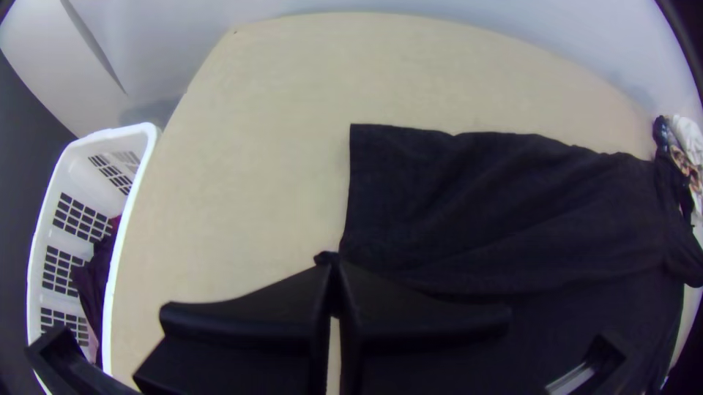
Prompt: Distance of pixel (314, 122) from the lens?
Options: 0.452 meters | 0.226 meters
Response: 0.226 meters

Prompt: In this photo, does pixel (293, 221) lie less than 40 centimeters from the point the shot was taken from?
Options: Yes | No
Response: Yes

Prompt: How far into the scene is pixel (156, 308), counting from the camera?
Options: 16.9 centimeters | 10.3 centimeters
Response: 16.9 centimeters

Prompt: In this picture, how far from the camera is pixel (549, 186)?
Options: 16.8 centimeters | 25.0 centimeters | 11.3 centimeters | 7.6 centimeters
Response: 16.8 centimeters

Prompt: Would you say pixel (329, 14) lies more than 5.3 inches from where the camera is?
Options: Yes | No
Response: Yes

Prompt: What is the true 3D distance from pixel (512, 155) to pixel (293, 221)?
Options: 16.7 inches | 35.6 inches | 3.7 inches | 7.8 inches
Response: 7.8 inches

